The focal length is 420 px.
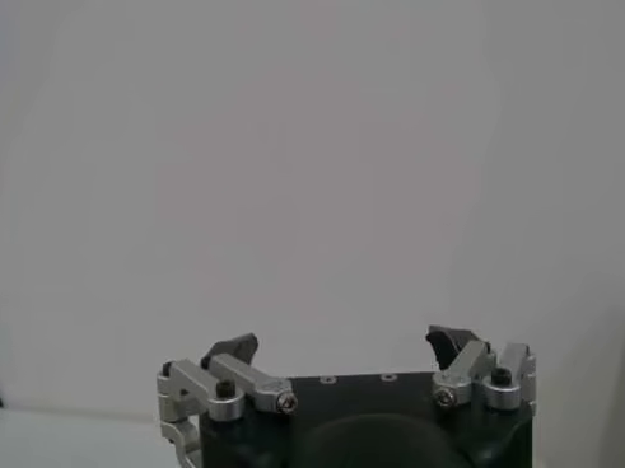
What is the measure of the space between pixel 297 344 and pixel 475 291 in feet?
0.786

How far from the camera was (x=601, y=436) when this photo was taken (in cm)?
54.0

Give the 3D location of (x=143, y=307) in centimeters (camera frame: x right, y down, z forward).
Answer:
(-22.5, 9.7, 55.9)

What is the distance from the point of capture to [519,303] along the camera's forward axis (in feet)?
1.725

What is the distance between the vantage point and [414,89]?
1.661ft

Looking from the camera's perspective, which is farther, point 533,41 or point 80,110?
point 80,110

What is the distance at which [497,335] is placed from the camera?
532mm

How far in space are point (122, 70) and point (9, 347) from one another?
40.2 centimetres

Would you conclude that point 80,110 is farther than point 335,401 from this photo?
Yes

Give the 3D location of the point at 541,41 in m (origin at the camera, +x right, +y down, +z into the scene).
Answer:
(0.270, -0.227, 0.488)

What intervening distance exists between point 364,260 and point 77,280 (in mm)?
382

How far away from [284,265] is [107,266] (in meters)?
0.236

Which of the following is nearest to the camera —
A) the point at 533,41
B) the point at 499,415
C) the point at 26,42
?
the point at 499,415

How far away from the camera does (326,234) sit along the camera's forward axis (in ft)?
1.749

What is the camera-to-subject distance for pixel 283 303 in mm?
547

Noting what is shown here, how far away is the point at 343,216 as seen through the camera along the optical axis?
52.9 cm

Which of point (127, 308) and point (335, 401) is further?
point (127, 308)

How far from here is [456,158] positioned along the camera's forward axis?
1.678 feet

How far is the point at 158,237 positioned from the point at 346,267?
24.8 cm

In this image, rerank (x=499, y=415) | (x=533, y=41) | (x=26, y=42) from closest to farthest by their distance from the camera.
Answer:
(x=499, y=415) < (x=533, y=41) < (x=26, y=42)

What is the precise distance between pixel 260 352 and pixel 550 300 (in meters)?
0.381

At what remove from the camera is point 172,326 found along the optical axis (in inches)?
21.99

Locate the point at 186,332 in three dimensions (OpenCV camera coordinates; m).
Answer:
(-0.167, 0.131, 0.558)
